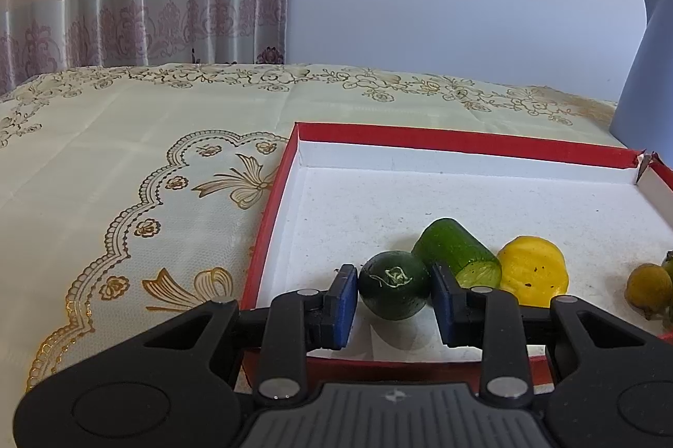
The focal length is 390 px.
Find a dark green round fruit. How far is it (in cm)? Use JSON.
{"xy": [394, 293], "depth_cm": 14.0}
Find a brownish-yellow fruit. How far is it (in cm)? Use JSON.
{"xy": [648, 285], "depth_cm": 18.4}
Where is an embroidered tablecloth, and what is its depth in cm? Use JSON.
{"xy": [112, 157], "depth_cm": 26.1}
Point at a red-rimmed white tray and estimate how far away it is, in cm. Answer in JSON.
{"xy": [502, 139], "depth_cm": 29.5}
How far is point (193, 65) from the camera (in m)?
0.480
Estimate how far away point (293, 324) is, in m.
0.083
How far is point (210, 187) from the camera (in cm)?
24.8
